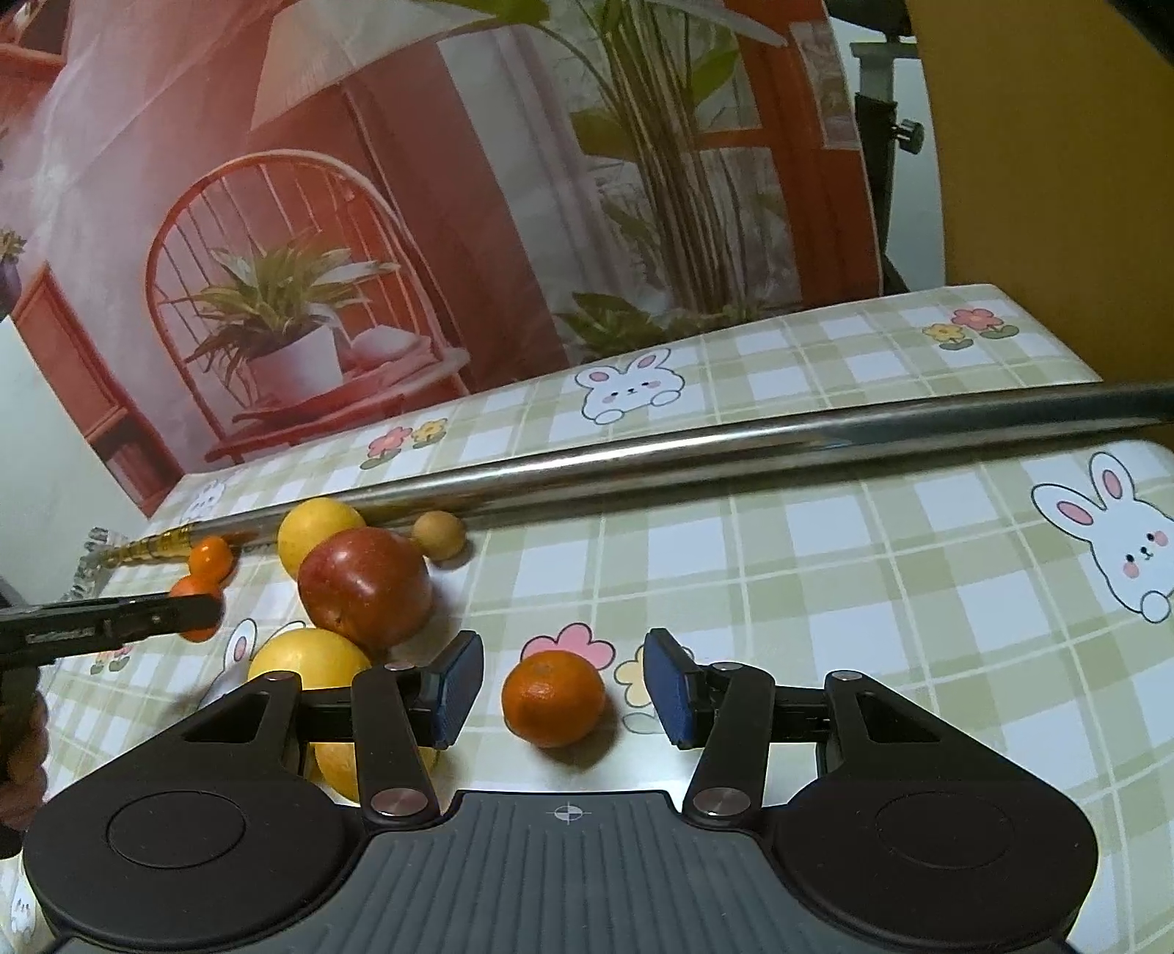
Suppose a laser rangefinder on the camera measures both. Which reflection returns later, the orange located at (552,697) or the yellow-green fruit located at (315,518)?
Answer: the yellow-green fruit
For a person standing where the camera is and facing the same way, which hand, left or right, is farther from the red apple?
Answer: right
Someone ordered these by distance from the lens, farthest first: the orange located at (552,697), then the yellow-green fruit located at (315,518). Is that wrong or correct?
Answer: wrong
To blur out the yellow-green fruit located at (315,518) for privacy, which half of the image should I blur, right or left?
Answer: left
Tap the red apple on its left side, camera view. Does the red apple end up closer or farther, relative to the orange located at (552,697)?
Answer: closer
